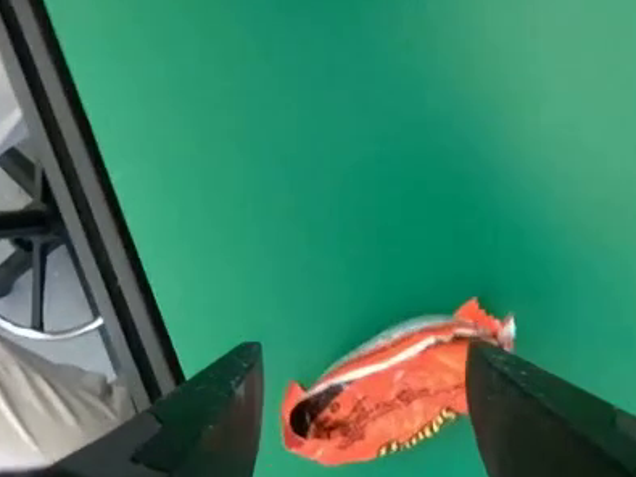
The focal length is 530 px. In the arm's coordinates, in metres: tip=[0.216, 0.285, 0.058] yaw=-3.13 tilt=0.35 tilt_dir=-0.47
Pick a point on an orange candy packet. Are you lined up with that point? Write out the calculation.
Orange candy packet: pixel (392, 400)
Going straight down, the gripper lands at: (412, 299)
Gap right in the picture ≈ -0.002 m
Gap up in the picture ≈ -0.026 m
Picture right, in the arm's axes = (cos(yaw), sin(yaw)) = (cos(-3.13), sin(-3.13)) = (-1.000, -0.012)
Picture up, in the arm's axes = (-sin(yaw), cos(yaw)) = (0.012, -1.000)
Move = gap right × picture right + gap up × picture up = -0.002 × (-1.000, -0.012) + (-0.026) × (0.012, -1.000) = (0.002, 0.026) m
Target = tip + move = (0.216, 0.285) + (0.002, 0.026) = (0.218, 0.311) m
Length of the move = √(0.002² + 0.026²) = 0.026 m
Lined up (within 0.02 m)? 0.026 ≥ 0.02, so no
